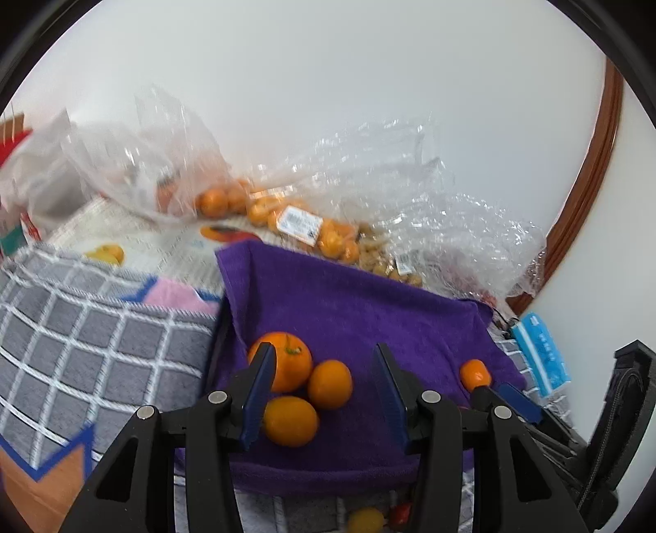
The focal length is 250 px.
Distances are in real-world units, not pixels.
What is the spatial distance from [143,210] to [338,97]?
31.8cm

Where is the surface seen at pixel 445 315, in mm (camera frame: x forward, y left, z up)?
(315, -166, -42)

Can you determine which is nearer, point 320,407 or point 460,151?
point 320,407

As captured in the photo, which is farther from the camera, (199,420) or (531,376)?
(531,376)

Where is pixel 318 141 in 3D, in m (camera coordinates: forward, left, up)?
(0.304, 0.008, 0.195)

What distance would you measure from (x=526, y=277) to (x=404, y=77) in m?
0.47

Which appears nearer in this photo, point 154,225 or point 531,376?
point 154,225

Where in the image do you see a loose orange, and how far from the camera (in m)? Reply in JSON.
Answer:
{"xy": [291, 420], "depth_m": 0.131}

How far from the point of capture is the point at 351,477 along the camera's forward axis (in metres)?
0.11

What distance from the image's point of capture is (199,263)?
0.24m

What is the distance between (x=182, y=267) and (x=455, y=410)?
0.819 ft

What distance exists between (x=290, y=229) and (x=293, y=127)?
17.0cm

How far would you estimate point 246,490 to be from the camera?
0.10m

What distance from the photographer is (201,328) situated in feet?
0.60

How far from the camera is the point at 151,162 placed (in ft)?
0.55

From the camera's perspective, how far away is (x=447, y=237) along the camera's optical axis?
1.099ft

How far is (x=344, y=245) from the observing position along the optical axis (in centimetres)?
33.7

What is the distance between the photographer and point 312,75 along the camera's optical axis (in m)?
0.28
